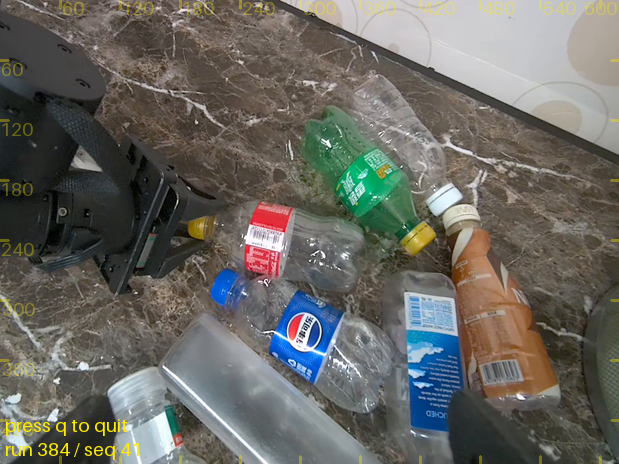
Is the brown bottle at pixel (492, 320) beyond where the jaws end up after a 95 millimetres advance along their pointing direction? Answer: yes
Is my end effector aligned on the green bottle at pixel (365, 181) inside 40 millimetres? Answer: no
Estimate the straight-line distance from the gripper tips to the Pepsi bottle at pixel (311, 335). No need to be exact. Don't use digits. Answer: one hundred seventy-three millimetres
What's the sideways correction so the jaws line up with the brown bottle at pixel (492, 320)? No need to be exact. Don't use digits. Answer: right: one hundred sixty-eight millimetres
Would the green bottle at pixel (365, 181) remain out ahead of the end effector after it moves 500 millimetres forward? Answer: no
